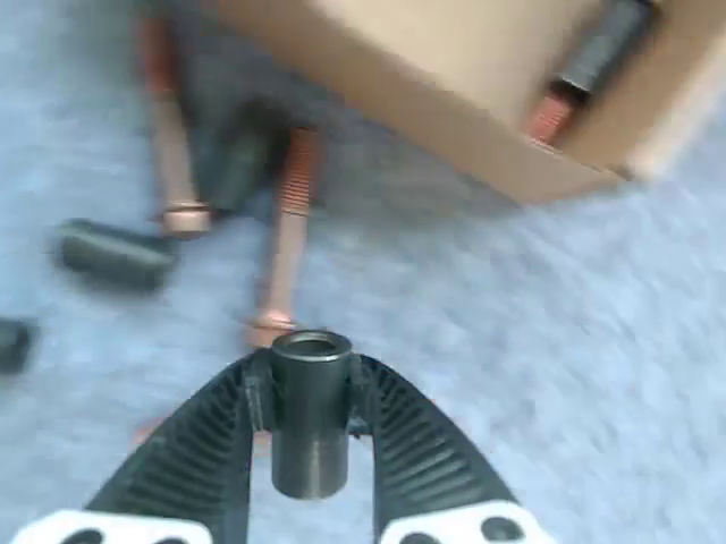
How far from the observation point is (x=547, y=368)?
179 millimetres

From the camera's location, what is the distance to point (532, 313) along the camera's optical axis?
178mm

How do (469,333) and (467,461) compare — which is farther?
(469,333)

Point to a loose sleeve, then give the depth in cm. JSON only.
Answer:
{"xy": [115, 255], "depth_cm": 17.2}

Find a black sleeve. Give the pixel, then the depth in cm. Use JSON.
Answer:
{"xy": [307, 431], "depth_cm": 11.6}

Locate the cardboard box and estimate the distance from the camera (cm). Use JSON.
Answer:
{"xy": [386, 96], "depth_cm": 14.8}

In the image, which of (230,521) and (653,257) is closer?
(230,521)

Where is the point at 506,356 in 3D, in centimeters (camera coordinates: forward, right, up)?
(17.9, 5.3, -3.2)

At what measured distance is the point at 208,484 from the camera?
0.276 feet

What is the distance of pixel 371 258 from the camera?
6.99 inches

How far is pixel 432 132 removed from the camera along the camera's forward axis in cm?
15.5

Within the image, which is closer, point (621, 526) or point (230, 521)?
point (230, 521)

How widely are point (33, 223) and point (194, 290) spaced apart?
6.0 centimetres

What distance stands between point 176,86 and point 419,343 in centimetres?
12.2

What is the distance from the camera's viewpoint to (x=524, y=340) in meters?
0.18

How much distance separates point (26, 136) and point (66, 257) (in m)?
0.05

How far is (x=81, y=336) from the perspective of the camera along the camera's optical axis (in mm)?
177

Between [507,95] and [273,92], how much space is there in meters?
0.08

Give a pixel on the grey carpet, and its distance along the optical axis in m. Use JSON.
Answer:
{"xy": [567, 340], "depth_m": 0.179}

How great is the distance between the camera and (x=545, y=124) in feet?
0.57

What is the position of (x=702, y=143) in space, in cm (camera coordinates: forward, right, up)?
(17.8, 12.0, 4.2)
